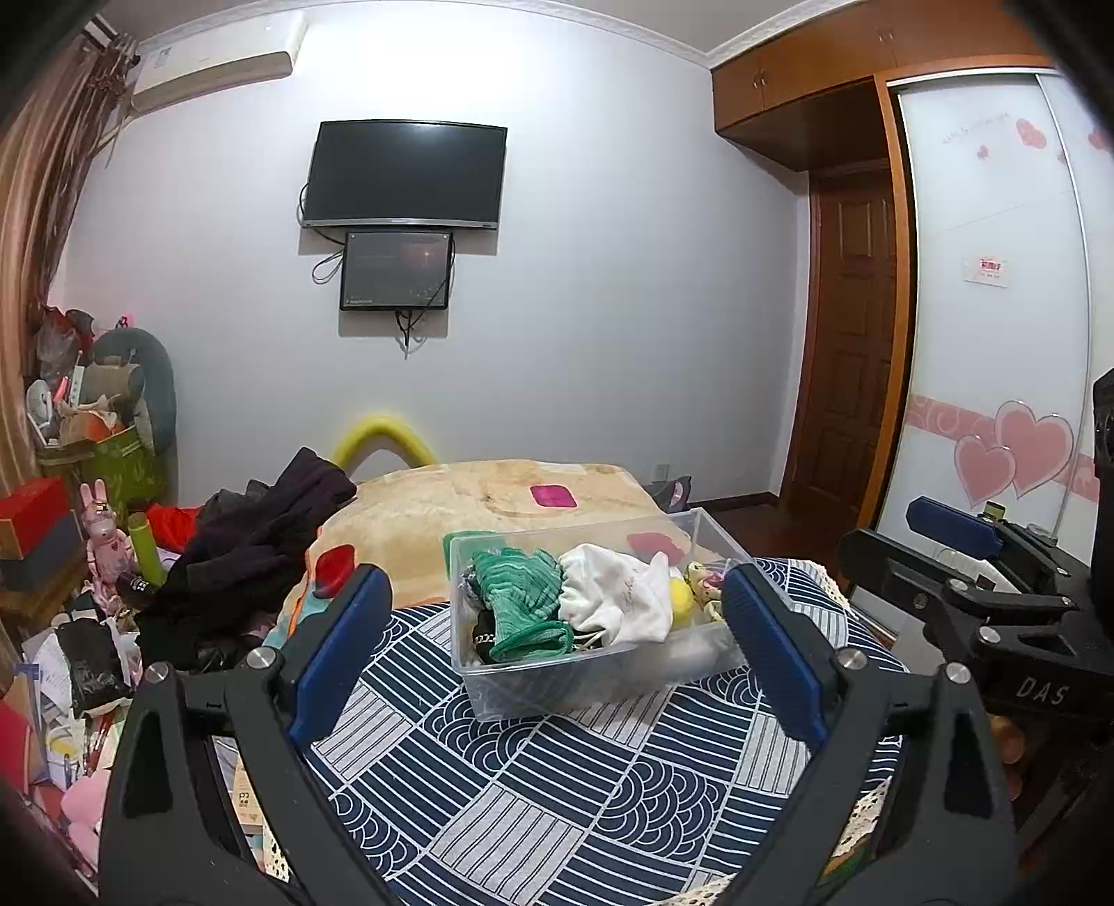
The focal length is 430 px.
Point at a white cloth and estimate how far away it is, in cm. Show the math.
Position in the image: (617, 596)
Opposite edges: (560, 594), (670, 594)
Size in pixels = 670 - 560 = 110 px
True size: about 8.0 cm
Distance from the camera = focal length * true size / size in pixels = 430 * 8.0 / 110 = 31.3 cm
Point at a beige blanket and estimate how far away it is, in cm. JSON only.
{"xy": [396, 523], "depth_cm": 66.1}
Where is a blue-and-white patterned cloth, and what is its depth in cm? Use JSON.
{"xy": [640, 800], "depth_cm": 20.6}
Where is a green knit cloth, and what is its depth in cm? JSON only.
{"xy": [520, 586], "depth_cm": 29.7}
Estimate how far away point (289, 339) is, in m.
1.307
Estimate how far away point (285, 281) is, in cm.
123.8
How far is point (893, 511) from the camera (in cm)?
108.5
